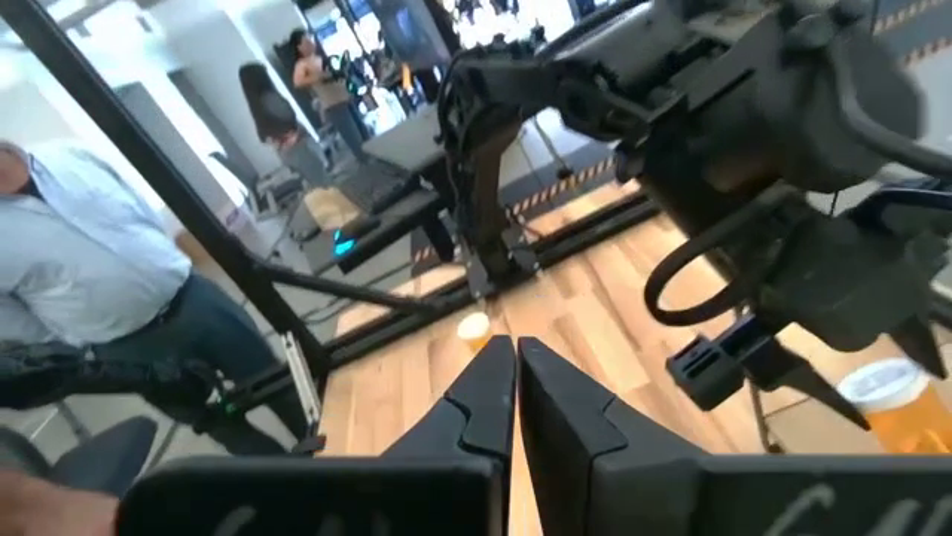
The forward offset of the white cap at [884, 384] from the gripper's fingertips along the gripper's axis is 16.2 cm.
In the plane at right angles to the fingers, the tool must move to align with the white cap at [884, 384] by 25.0 cm to the right and 11.7 cm down.
